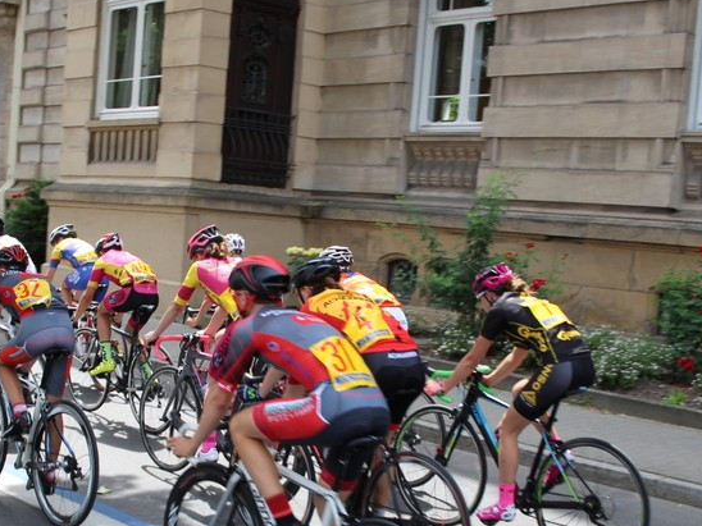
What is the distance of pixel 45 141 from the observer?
72.6 feet

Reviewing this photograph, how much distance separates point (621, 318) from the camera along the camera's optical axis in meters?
13.4

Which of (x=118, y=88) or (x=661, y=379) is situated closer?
(x=661, y=379)

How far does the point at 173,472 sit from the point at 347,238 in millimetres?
9080

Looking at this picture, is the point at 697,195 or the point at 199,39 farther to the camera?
the point at 199,39

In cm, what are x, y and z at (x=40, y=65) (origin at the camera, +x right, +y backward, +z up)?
(-634, -2255, 402)

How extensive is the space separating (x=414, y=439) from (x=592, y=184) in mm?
7036

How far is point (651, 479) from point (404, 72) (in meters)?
9.13

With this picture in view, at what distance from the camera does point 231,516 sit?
5.04m

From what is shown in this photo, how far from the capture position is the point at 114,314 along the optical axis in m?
10.6

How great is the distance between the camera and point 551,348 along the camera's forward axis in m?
6.59

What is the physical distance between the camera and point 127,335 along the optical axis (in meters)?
10.3

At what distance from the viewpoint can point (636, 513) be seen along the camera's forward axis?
6.25 m

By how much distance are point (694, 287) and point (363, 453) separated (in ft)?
24.8

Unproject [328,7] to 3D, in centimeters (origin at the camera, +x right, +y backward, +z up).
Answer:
(-36, -1742, 396)

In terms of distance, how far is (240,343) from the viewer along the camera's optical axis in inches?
194

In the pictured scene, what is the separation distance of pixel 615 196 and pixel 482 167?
2.09 m

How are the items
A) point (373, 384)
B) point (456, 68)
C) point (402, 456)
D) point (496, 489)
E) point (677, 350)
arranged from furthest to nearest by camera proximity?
point (456, 68), point (677, 350), point (496, 489), point (402, 456), point (373, 384)

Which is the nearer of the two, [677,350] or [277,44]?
[677,350]

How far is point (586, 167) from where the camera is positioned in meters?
13.9

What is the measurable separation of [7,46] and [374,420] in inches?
872

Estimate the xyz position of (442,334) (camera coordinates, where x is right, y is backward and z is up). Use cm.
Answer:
(111, -1342, -88)

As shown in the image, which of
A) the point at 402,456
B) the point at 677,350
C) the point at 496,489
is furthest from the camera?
the point at 677,350
